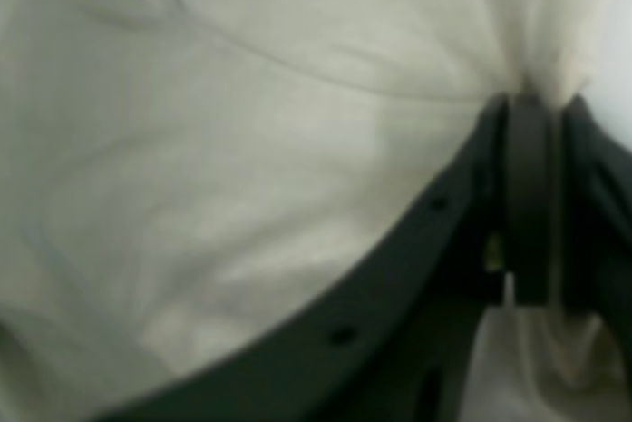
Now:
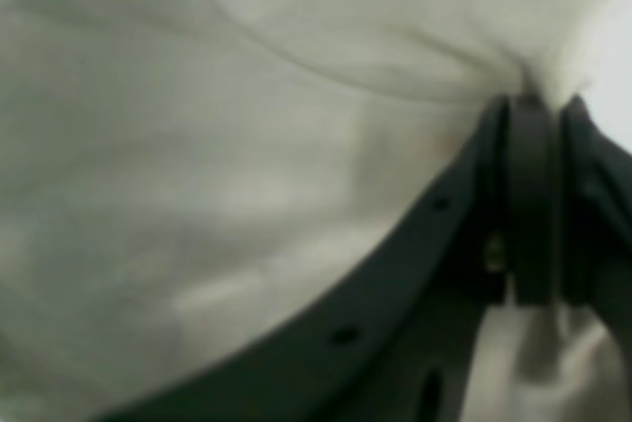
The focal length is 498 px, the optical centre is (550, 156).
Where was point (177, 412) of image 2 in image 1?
on the gripper
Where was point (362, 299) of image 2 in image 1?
on the gripper
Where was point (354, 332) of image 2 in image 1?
on the gripper
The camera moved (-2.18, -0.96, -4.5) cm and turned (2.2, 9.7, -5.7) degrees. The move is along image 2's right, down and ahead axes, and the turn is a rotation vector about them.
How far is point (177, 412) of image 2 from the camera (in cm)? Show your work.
Same point in image 1: it moves with the camera, so can't triangulate
Estimated depth ≈ 4.8 cm
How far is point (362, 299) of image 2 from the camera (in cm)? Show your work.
Same point in image 1: it moves with the camera, so can't triangulate
Estimated depth ≈ 6.4 cm
